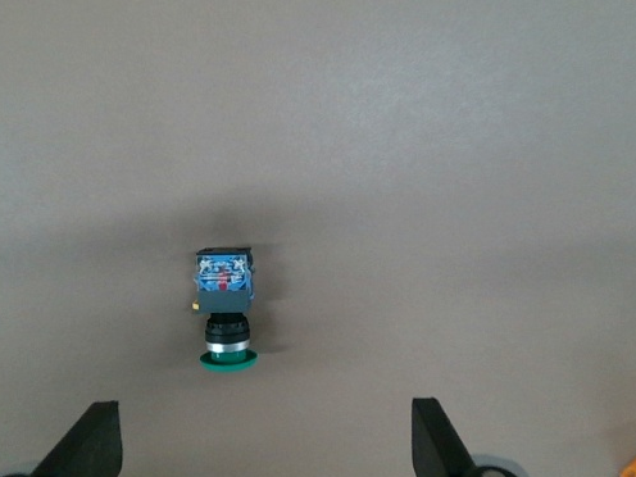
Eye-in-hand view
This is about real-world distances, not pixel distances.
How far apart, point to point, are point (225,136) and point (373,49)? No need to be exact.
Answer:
About 11 centimetres, straight-line.
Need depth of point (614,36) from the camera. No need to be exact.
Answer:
The depth is 32 centimetres.
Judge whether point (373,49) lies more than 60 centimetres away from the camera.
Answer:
No.
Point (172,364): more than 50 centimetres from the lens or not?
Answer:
No.
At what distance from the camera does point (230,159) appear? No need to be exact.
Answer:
Maybe 33 centimetres.
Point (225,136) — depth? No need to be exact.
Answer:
I'd estimate 32 centimetres.
